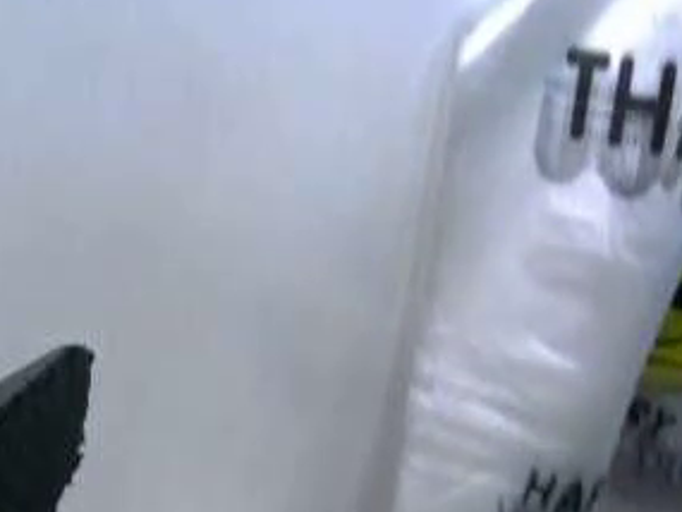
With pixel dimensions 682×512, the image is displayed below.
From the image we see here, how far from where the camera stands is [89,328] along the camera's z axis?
389 mm

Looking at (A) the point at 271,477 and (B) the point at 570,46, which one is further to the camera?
(A) the point at 271,477

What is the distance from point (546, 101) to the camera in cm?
36.1

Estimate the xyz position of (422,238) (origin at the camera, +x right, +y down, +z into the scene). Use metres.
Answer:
(0.041, -0.006, 0.396)

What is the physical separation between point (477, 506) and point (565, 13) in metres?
0.177

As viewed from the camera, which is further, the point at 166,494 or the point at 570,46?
the point at 166,494

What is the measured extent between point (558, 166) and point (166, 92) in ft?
0.590

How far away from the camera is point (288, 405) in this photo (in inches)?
16.66

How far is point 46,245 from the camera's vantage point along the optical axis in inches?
14.60

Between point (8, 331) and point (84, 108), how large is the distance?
0.319 ft

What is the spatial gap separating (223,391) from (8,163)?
137 mm

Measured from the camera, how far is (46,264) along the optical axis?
14.73 inches

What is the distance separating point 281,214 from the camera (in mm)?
384

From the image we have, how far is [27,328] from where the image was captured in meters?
0.384

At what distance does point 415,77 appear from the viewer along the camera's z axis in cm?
37.2

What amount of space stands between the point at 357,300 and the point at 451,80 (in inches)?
3.77

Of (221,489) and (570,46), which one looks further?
(221,489)

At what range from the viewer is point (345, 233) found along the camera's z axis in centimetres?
39.3

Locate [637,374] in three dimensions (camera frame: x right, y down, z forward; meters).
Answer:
(0.137, 0.041, 0.358)

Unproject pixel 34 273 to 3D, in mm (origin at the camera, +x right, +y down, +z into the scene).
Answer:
(-149, 7, 375)

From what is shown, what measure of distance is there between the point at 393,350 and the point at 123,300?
0.471 ft
